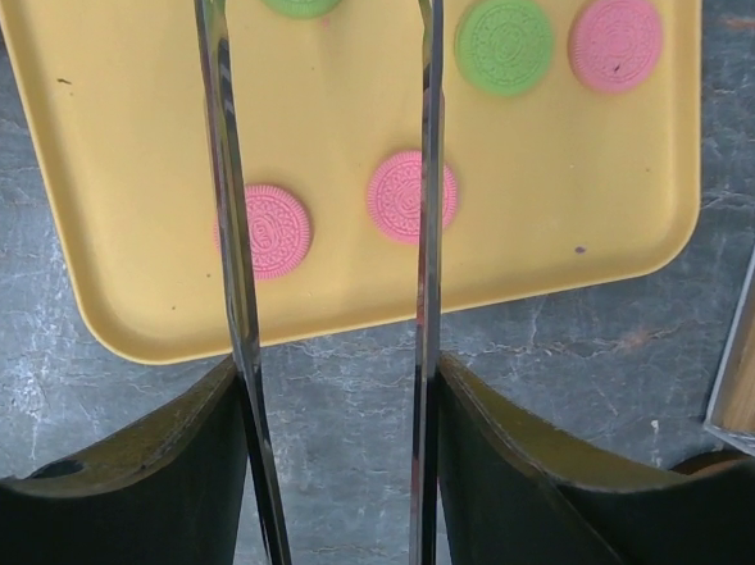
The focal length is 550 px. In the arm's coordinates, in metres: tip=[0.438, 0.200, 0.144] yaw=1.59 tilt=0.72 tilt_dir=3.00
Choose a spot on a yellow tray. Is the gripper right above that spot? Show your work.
Yellow tray: pixel (574, 160)
Spot straight below the gripper: (306, 288)
Offset right in the picture ≈ 0.135 m
Offset up in the picture ≈ 0.061 m
Picture right, in the arm's axes = (cos(yaw), sin(yaw)) = (cos(1.59), sin(1.59)) = (-0.019, 1.000)
Picture up, in the arm's axes = (-sin(yaw), cos(yaw)) = (-1.000, -0.019)
Move = offset right × picture right + offset up × picture up = 0.135 × (-0.019, 1.000) + 0.061 × (-1.000, -0.019) = (-0.064, 0.134) m
Target = tip + move = (0.438, 0.200) + (-0.064, 0.134) = (0.374, 0.334) m
Distance to move = √((-0.064)² + 0.134²) = 0.148 m
Lined up (within 0.02 m)? 0.148 ≥ 0.02, so no
